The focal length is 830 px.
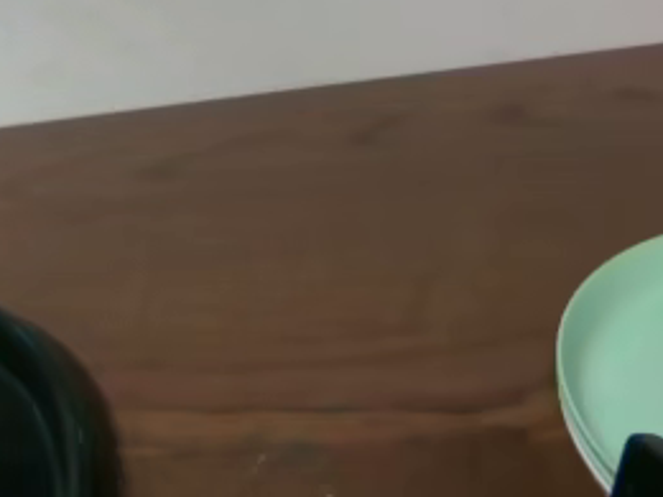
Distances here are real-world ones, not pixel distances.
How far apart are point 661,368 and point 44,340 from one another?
0.251 m

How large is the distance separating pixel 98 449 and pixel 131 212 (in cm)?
19.2

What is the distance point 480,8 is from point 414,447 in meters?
0.346

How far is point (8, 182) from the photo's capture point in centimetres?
53.5

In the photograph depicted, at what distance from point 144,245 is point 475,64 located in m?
0.275

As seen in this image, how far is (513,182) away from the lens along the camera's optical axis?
46.6 centimetres

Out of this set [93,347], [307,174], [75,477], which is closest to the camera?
[75,477]

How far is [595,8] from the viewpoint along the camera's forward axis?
57.1 cm

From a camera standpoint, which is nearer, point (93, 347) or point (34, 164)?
point (93, 347)

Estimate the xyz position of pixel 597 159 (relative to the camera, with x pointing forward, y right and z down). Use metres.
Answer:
(0.476, 0.141, -0.049)

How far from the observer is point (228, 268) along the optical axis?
16.87 inches

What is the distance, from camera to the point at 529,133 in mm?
508

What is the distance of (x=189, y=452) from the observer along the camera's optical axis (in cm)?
32.9

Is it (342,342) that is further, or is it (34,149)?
(34,149)

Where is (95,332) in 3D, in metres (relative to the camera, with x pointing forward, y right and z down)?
(0.397, -0.116, 0.042)

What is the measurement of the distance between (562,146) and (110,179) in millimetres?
273

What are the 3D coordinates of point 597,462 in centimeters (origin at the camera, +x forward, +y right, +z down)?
(28.9, 8.4, 6.9)

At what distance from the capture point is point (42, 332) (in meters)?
0.401

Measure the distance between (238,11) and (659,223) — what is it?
0.984ft

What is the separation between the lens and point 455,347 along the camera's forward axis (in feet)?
1.198

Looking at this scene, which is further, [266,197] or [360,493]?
[266,197]

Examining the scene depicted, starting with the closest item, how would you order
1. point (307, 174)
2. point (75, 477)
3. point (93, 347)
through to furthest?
point (75, 477)
point (93, 347)
point (307, 174)

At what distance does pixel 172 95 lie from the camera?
0.597 m
